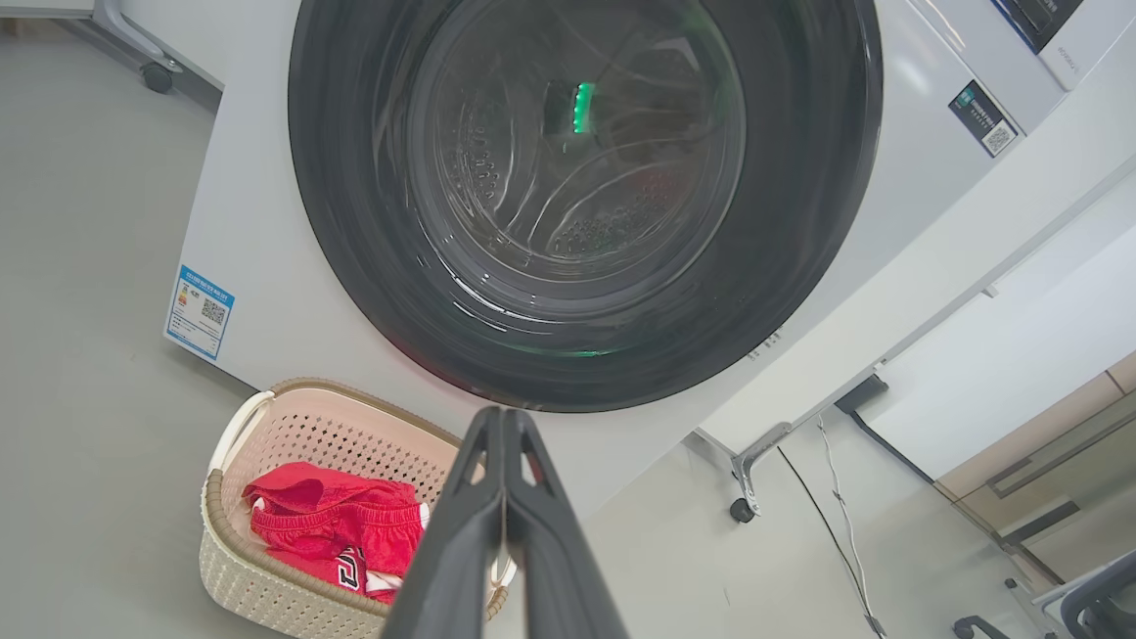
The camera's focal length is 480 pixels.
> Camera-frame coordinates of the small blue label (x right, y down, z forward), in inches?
[-13.8, -3.2, 20.7]
